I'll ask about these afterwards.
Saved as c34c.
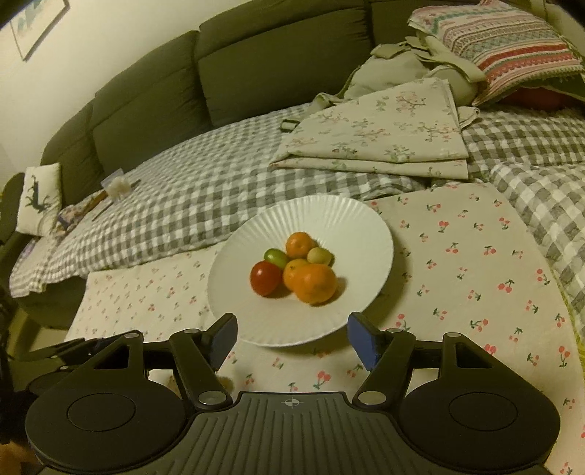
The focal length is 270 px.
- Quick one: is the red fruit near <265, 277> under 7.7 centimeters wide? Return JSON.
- {"value": true}
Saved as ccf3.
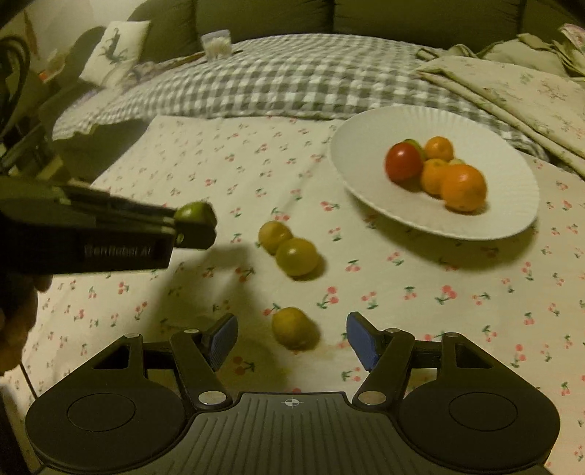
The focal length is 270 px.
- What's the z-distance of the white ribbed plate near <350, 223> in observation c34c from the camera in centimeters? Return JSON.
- {"value_cm": 31.8}
